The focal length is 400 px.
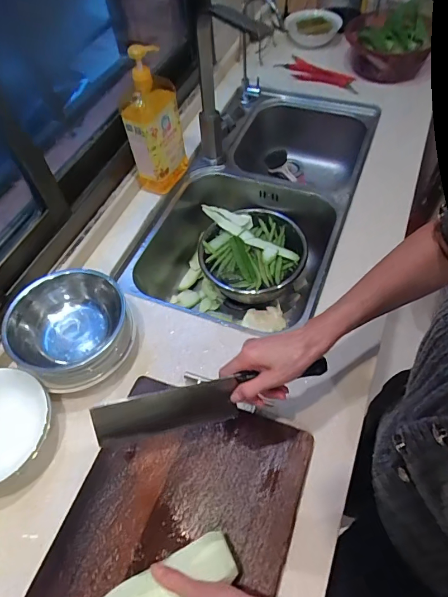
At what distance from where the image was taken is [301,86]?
1170 mm

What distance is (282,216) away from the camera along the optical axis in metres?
1.030

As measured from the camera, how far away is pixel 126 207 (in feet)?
2.957

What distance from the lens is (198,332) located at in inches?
28.37

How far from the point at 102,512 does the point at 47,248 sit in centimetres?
45.9

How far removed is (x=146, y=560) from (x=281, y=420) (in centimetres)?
25.8

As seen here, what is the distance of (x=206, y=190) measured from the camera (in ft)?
3.471

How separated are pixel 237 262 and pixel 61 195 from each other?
0.405 meters

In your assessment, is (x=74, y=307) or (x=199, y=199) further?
(x=199, y=199)

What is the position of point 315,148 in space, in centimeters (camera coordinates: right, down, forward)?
(27.3, -44.8, 119.5)

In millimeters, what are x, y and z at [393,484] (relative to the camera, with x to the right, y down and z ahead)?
(188, 206, 445)

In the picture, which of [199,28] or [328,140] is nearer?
[199,28]

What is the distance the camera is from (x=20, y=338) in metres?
0.594

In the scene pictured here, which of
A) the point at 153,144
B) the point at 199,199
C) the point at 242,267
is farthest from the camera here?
the point at 199,199

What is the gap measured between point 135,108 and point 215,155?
27.0 cm

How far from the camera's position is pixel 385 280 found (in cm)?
49.4

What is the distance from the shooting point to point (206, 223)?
113.0 centimetres

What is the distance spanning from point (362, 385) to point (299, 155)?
2.656 ft

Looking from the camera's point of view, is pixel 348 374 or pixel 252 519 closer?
pixel 252 519

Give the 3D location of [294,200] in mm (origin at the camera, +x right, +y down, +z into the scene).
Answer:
(180, -252, 1024)

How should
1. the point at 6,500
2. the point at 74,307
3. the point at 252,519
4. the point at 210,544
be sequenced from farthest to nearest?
the point at 74,307 → the point at 6,500 → the point at 252,519 → the point at 210,544

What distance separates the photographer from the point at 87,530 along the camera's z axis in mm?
540

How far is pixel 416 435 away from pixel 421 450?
1.4 cm
